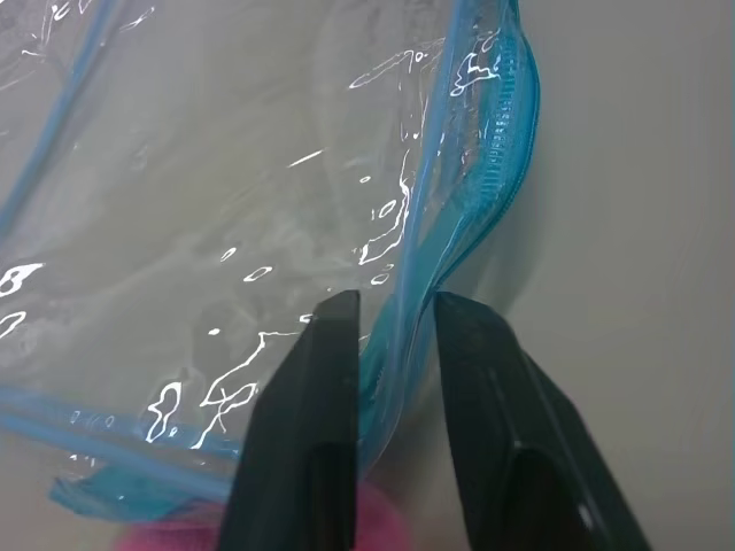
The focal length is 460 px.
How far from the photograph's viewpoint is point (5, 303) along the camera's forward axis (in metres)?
0.151

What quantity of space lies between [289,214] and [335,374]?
83 millimetres

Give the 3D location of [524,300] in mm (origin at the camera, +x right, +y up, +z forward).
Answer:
(44, -6, 127)

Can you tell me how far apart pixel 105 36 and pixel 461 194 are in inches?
7.15

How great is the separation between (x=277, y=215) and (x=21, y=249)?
10.1 cm

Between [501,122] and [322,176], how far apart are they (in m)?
0.057

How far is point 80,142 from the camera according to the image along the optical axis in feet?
0.591

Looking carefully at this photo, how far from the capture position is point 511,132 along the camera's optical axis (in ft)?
0.348

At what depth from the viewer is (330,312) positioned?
8.0cm

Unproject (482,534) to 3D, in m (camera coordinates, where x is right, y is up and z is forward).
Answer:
(0.017, -0.039, 0.067)

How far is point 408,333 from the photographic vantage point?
87 millimetres

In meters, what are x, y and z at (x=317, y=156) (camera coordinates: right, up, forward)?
(-0.016, 0.038, 0.143)

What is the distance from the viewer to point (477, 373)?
0.220ft

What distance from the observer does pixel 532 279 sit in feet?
0.421

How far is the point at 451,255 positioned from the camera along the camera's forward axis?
9.4cm

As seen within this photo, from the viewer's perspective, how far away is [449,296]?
86mm
